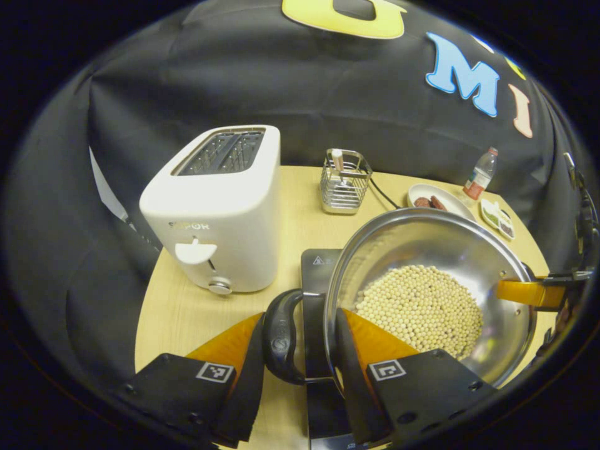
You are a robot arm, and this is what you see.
[INFO] farther item, the spot at pixel x=395, y=300 vs the spot at pixel x=267, y=187: the spot at pixel x=395, y=300
[INFO] the spot at pixel x=303, y=277 distance from lens: 23.1 cm
[INFO] the spot at pixel x=182, y=326 range from camera: 20.9 cm
[INFO] the spot at pixel x=309, y=343 depth (from camera): 17.1 cm
[INFO] distance from camera to the spot at pixel x=164, y=289: 24.7 cm
[INFO] distance from the spot at pixel x=395, y=300 to the spot at pixel x=174, y=131: 55.4 cm
